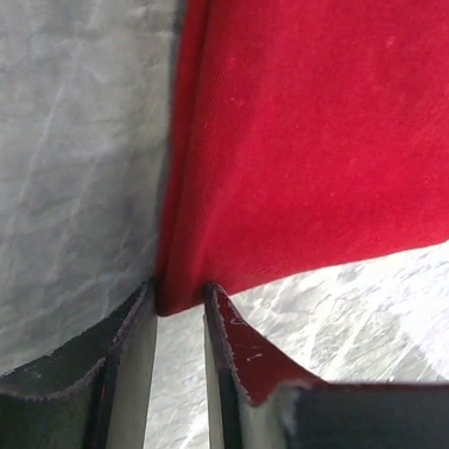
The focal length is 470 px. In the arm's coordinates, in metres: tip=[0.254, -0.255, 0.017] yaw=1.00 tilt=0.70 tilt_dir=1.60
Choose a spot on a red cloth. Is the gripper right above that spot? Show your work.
Red cloth: at (378, 100)
Going straight down, the gripper lands at: (175, 289)
Error right in the picture ≈ 0.083 m
Error up in the picture ≈ 0.051 m
Picture right, in the arm's axes = (cos(yaw), sin(yaw)) = (cos(1.00), sin(1.00)) = (0.540, 0.841)
Picture up, in the arm's axes = (-sin(yaw), cos(yaw)) = (-0.841, 0.540)
Move = error right * picture right + error up * picture up = 0.083 * (0.540, 0.841) + 0.051 * (-0.841, 0.540) = (0.002, 0.097) m
Target = tip + move = (0.254, -0.255) + (0.002, 0.097) = (0.256, -0.158) m
Distance to move = sqrt(0.002^2 + 0.097^2) = 0.097 m
Lined up (within 0.02 m)? 0.097 >= 0.02, so no
